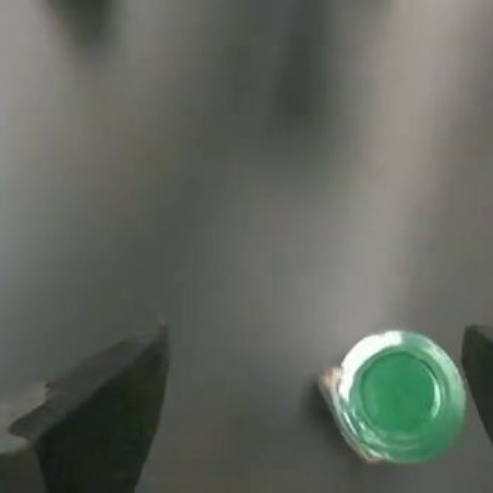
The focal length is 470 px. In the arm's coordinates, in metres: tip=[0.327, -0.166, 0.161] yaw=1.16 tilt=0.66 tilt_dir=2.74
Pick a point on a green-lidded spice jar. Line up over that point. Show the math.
Green-lidded spice jar: pixel (394, 393)
Where the gripper would land: (297, 382)
Error right in the picture ≈ 0.029 m
Error up in the picture ≈ -0.010 m
Picture right, in the arm's axes = (cos(yaw), sin(yaw)) = (cos(1.16), sin(1.16)) = (0.399, 0.917)
Picture up, in the arm's axes = (-sin(yaw), cos(yaw)) = (-0.917, 0.399)
Move = error right * picture right + error up * picture up = 0.029 * (0.399, 0.917) + (-0.010) * (-0.917, 0.399) = (0.021, 0.023) m
Goal = tip + move = (0.327, -0.166) + (0.021, 0.023) = (0.348, -0.143) m
Distance to move = sqrt(0.021^2 + 0.023^2) = 0.031 m
Lined up before moving (within 0.02 m)? 0.031 >= 0.02, so no
